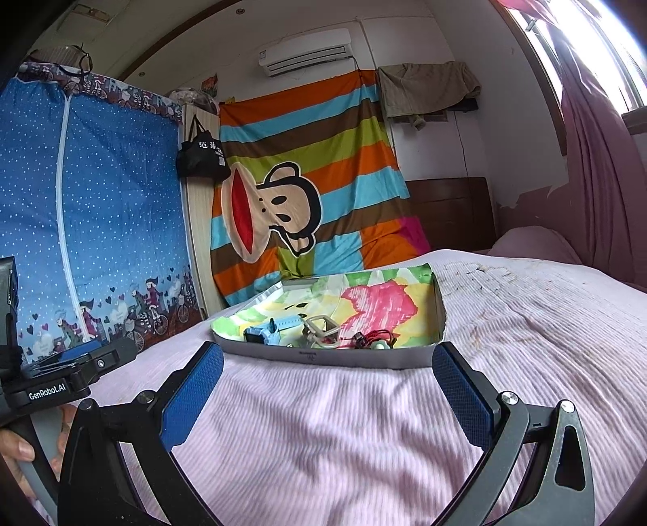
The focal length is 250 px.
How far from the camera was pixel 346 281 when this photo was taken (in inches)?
20.22

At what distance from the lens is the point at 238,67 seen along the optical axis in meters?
1.704

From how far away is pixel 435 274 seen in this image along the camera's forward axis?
47.3 centimetres

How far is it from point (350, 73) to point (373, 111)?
42.5cm

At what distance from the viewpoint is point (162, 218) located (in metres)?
1.005

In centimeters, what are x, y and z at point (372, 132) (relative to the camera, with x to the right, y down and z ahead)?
(32.4, -96.2, 149.2)

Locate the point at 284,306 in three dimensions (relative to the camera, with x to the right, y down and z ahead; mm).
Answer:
(-85, 69, 512)

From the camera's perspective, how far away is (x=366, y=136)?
4.900 feet

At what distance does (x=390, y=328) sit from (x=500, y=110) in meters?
1.616

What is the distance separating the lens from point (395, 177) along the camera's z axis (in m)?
1.499

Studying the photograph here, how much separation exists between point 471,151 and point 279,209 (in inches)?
56.45

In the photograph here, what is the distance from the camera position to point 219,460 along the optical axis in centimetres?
16.4

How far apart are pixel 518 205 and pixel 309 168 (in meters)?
1.389

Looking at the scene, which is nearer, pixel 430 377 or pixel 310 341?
pixel 430 377

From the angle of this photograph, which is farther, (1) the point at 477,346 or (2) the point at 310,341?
(2) the point at 310,341

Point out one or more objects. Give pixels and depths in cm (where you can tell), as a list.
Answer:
- light blue watch (264, 333): 33.5 cm
- small bead (369, 339)

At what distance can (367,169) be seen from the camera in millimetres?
1485

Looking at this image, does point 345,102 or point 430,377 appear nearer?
point 430,377
